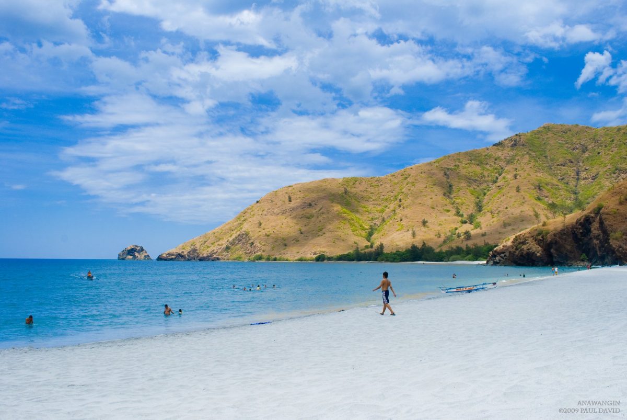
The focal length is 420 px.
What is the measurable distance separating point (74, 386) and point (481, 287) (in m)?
35.0

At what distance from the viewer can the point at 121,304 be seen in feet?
127

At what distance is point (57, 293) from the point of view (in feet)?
167

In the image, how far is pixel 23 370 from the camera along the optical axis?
41.7ft

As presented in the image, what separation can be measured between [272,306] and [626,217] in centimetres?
6360

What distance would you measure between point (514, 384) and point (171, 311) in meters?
26.7

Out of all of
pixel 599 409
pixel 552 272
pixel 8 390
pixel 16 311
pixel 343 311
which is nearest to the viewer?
pixel 599 409

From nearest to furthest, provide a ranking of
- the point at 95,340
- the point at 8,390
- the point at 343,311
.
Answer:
1. the point at 8,390
2. the point at 95,340
3. the point at 343,311

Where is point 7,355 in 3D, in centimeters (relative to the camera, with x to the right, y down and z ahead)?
(-1154, 548, 1577)

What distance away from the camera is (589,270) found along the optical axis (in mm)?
57688

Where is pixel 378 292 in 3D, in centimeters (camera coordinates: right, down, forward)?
(658, 837, 4262)

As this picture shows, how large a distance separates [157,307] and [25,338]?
1393 cm

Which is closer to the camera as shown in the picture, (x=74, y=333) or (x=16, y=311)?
(x=74, y=333)

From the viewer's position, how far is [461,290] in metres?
36.3

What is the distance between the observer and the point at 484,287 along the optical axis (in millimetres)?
38625

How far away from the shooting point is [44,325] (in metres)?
26.3

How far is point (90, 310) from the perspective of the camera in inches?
1334

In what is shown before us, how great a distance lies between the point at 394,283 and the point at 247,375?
1792 inches

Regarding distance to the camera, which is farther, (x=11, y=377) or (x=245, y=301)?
(x=245, y=301)

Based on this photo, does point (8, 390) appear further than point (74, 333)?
No

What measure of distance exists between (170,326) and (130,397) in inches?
658

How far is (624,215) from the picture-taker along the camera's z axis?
222 feet

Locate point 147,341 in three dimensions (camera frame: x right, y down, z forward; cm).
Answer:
(-703, 558, 1770)
